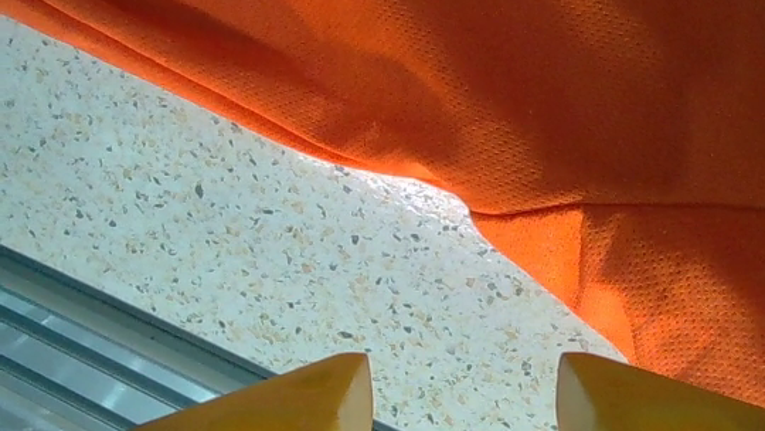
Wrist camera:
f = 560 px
Q: Determine whether the orange cloth at [625, 38] is within 17 centimeters of the end-effector fingertips. Answer in JSON.
A: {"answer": true}
